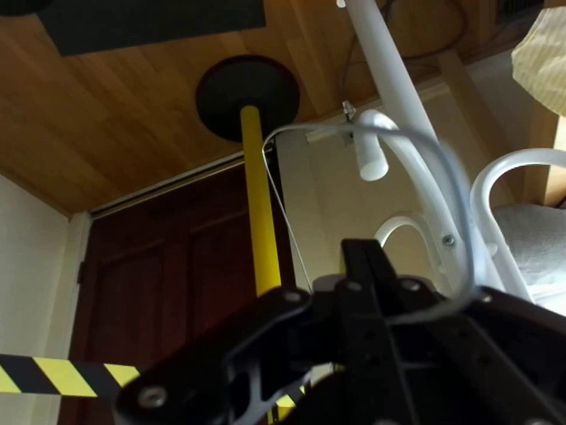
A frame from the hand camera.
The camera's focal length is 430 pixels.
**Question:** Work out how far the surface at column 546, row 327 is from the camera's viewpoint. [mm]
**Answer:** 106 mm.

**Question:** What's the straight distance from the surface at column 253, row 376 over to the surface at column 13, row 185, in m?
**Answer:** About 1.886 m.

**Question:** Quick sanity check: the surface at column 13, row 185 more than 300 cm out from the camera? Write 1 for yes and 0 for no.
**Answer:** 0

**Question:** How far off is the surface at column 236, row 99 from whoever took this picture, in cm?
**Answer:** I'd say 143.8 cm.

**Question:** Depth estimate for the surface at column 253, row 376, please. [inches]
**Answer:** The camera is 4.1 in from the surface at column 253, row 376.

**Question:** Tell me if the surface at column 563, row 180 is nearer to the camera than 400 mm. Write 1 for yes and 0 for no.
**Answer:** 0

